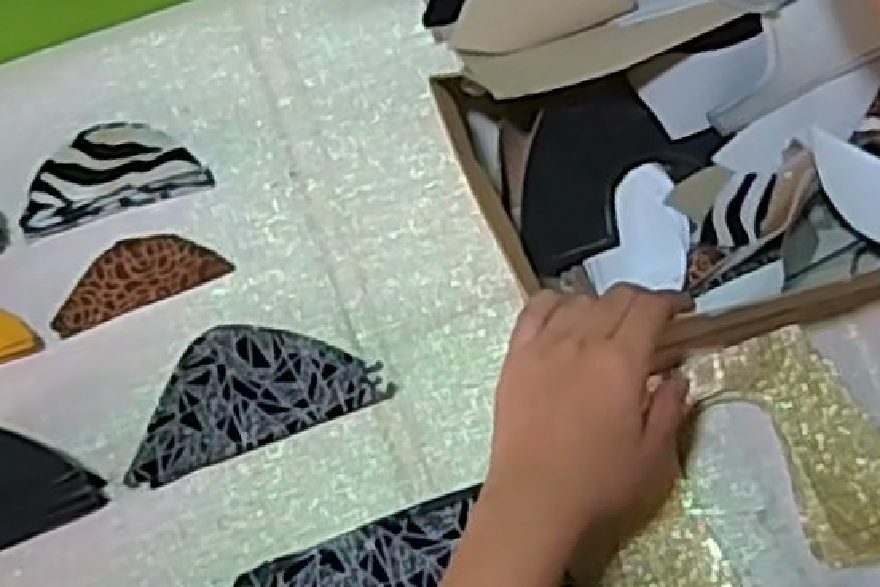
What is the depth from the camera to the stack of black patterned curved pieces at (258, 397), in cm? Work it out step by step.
Edge pixels: (123, 482), (388, 381)
Physical size parallel to the image plane ≈ 16.2 cm
Size in the image = √((388 - 123)² + (482 - 381)²) = 284 px
Focal length ≈ 1080 px
Distance from the camera = focal length × physical size / size in the image = 1080 × 16.2 / 284 = 61.6 cm
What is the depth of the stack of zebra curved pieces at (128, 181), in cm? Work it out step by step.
Edge pixels: (20, 229), (212, 172)
Physical size parallel to the image plane ≈ 12.4 cm
Size in the image = √((212 - 20)² + (229 - 172)²) = 200 px
Distance from the camera = focal length × physical size / size in the image = 1080 × 12.4 / 200 = 67.0 cm
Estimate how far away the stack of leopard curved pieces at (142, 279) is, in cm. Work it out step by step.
Edge pixels: (50, 328), (227, 259)
Physical size parallel to the image plane ≈ 11.5 cm
Size in the image = √((227 - 50)² + (328 - 259)²) = 190 px
Distance from the camera = focal length × physical size / size in the image = 1080 × 11.5 / 190 = 65.4 cm
